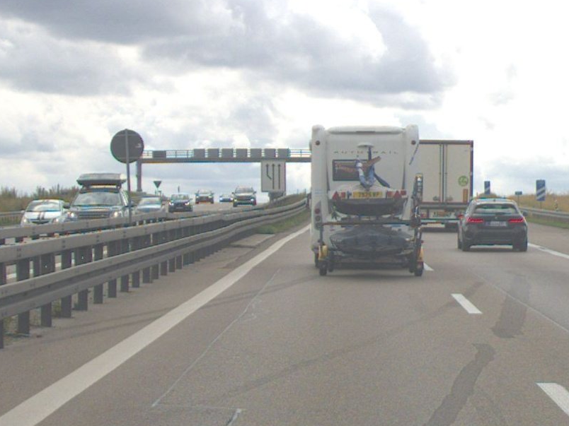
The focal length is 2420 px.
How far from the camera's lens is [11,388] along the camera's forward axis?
61.6 feet

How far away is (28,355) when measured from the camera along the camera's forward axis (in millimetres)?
22579

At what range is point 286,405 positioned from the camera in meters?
17.4

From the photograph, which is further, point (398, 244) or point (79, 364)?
point (398, 244)

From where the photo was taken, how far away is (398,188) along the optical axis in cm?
4185

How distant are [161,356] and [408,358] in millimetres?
2329

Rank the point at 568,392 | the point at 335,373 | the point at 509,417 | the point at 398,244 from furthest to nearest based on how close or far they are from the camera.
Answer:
1. the point at 398,244
2. the point at 335,373
3. the point at 568,392
4. the point at 509,417

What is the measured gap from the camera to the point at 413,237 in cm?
4202

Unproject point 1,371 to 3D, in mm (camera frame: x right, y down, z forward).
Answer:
(-2395, 1333, 20590)

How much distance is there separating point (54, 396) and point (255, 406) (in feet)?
5.58

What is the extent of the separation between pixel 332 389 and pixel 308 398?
726 millimetres

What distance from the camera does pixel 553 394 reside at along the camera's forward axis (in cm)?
1823

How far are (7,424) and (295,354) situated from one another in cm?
708

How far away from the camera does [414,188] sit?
41514mm

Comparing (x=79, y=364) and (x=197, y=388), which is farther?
(x=79, y=364)

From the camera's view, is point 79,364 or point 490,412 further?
point 79,364

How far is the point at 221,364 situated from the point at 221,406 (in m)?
4.19

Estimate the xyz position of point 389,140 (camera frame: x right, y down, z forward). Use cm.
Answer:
(208, -143, 4790)

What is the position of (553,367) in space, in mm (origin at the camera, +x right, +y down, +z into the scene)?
(2351, 1340, 21099)

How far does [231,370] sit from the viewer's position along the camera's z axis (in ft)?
67.7

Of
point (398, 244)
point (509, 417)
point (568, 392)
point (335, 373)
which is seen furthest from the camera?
point (398, 244)

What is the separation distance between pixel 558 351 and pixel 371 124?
989 inches

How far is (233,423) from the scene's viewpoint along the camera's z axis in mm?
15825
